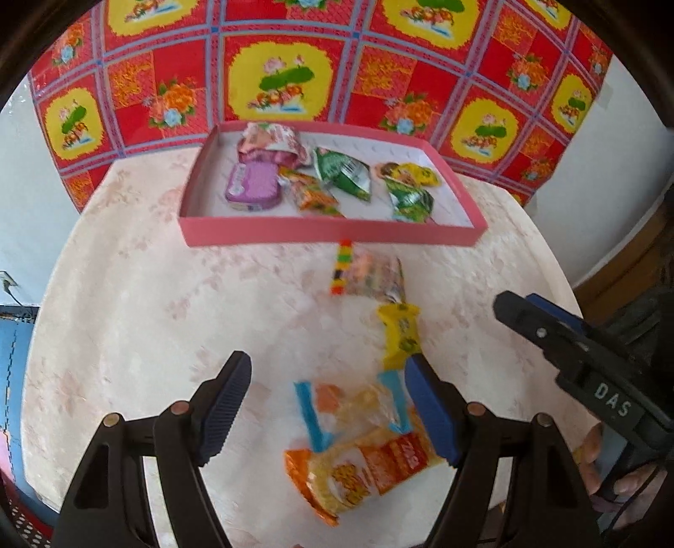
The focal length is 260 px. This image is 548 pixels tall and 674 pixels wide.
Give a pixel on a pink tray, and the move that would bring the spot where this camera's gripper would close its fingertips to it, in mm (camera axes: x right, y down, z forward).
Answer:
[328, 233], offset (2, -76, 67)

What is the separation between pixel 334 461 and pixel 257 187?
8.21 inches

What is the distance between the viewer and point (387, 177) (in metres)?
0.23

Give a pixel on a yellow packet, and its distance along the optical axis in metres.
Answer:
(400,333), 0.157 metres

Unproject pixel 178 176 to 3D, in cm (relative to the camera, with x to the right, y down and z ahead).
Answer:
(-15.9, -11.9, 22.7)

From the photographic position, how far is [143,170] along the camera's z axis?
22.6 centimetres

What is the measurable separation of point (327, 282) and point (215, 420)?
0.13m

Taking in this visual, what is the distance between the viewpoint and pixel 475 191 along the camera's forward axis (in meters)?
0.31

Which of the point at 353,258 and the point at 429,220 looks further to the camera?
the point at 429,220

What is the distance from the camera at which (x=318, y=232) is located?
0.20m

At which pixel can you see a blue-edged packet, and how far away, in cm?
(349, 406), 13.0 cm

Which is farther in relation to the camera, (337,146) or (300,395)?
(337,146)

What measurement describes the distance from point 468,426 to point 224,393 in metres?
0.08

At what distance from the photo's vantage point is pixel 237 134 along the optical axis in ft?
0.84

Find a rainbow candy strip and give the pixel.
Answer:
(340, 267)

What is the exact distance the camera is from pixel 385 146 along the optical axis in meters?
0.30

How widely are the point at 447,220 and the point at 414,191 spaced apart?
0.07 meters

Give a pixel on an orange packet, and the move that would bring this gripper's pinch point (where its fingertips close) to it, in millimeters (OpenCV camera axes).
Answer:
[366, 468], offset (21, 59, -22)

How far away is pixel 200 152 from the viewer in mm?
206

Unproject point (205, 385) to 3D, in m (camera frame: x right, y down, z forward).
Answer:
(-0.044, 0.036, 0.082)

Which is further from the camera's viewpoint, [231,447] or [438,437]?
[231,447]

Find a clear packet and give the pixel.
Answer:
(375, 274)

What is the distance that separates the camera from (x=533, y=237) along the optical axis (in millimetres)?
281
